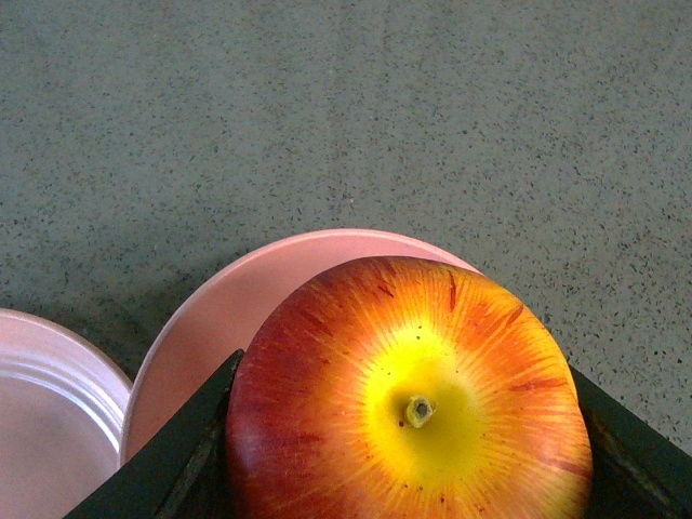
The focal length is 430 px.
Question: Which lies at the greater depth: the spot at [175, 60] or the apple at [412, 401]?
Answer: The spot at [175, 60]

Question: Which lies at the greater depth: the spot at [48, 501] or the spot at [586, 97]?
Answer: The spot at [586, 97]

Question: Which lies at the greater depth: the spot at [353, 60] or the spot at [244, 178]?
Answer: The spot at [353, 60]

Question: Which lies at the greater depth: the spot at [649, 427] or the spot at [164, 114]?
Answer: The spot at [164, 114]

